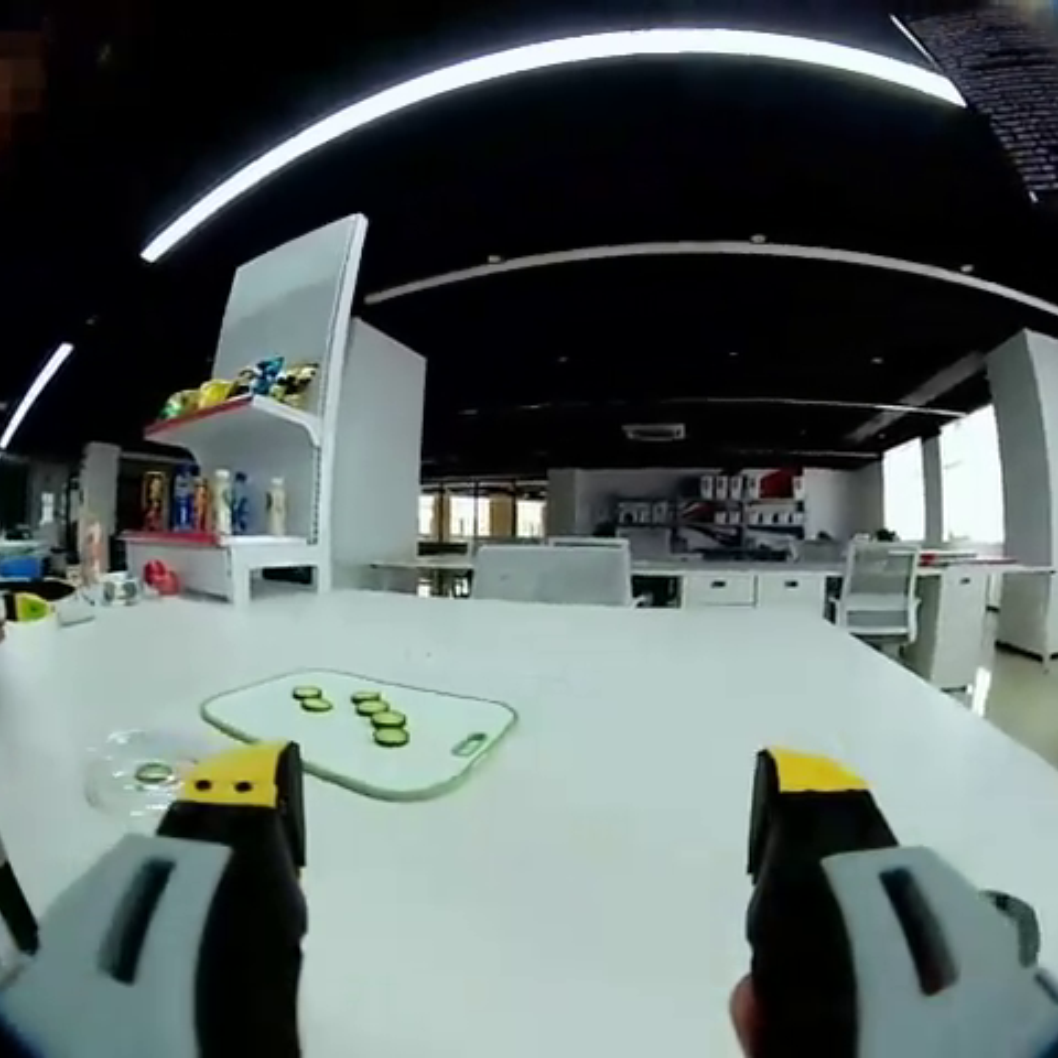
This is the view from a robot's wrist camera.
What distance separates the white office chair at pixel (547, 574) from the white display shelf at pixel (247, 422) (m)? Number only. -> 0.978
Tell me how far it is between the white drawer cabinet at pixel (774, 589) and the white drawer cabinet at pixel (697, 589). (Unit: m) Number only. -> 0.425
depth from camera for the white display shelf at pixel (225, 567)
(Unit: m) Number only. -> 0.973
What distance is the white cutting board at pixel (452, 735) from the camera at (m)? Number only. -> 0.374
